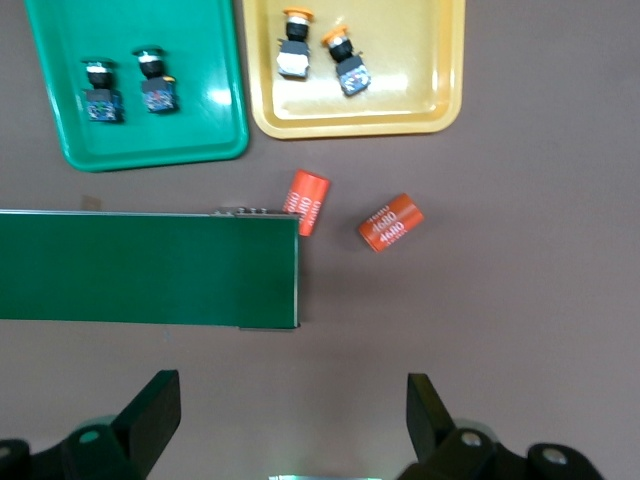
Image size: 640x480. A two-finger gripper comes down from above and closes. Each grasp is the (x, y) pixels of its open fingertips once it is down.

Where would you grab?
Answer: [[81, 102], [131, 81]]

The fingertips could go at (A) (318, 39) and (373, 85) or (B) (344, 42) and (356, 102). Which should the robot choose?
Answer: A

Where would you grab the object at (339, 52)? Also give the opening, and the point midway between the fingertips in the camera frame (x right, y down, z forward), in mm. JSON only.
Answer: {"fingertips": [[327, 74], [365, 52]], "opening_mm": 56, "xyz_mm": [30, -230, 496]}

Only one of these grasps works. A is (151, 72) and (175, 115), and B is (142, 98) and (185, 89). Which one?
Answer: B

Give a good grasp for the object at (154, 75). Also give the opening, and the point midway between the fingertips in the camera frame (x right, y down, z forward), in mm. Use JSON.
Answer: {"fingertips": [[134, 88], [189, 80]], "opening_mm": 75, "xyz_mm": [-211, -208, 507]}

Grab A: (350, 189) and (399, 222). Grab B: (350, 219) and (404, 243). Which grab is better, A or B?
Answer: B

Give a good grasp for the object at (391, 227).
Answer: [[375, 203], [401, 238]]

